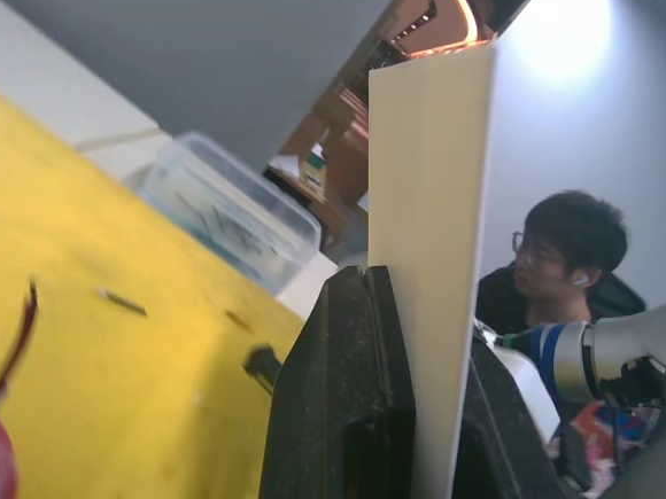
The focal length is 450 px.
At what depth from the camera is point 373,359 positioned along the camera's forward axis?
0.064 m

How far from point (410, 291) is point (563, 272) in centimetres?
94.5

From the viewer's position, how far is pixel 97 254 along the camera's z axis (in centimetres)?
35.3

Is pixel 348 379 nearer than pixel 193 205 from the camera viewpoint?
Yes

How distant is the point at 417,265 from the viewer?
0.210 ft

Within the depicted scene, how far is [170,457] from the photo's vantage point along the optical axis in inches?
10.45

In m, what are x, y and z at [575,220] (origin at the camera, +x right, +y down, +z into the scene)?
(0.477, -0.057, 0.875)

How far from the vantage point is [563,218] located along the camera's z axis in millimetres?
880

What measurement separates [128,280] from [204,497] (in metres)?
0.173

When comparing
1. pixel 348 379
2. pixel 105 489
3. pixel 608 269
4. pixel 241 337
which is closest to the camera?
pixel 348 379

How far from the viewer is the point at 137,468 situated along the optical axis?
0.811ft

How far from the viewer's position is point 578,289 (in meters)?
0.905

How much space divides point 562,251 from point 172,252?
2.493 feet

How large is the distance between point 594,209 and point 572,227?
0.187ft

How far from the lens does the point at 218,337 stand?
37.3cm

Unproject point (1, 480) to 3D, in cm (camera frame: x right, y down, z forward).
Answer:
(-10.9, 7.6, 15.0)

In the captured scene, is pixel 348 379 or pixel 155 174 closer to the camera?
pixel 348 379
